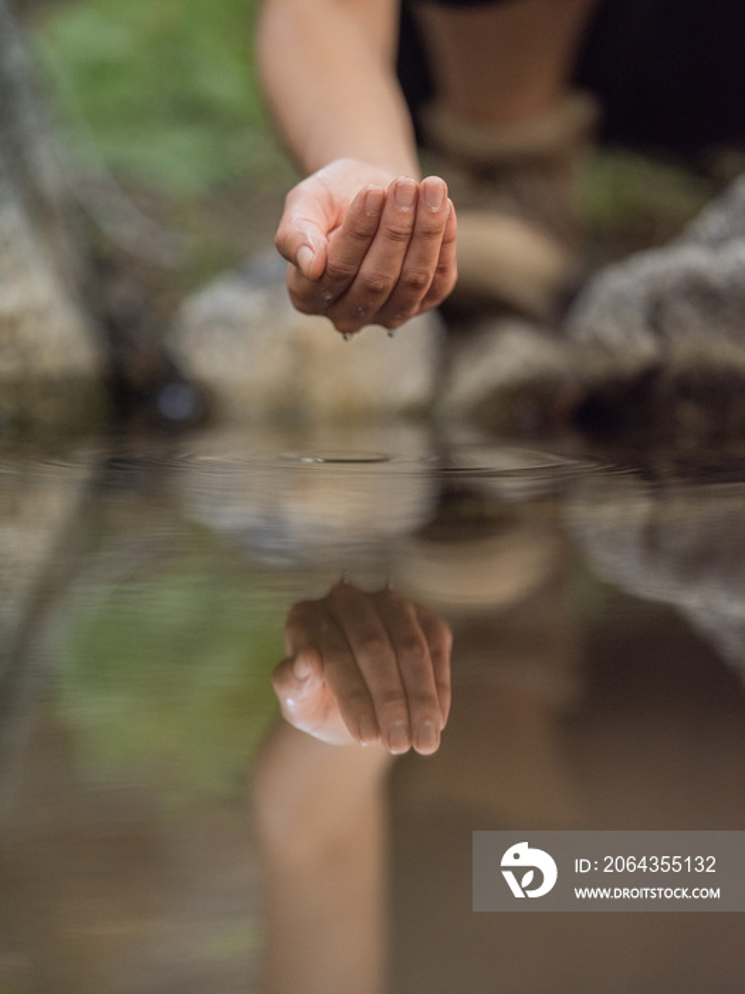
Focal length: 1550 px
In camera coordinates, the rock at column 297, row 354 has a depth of 110 cm.
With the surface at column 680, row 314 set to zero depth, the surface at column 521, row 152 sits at 32 cm.
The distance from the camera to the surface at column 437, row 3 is 116 cm.
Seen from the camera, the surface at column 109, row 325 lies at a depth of 120 cm.
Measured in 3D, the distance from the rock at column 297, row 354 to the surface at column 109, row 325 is 19 cm.
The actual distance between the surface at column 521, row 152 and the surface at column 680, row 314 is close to 38 cm.
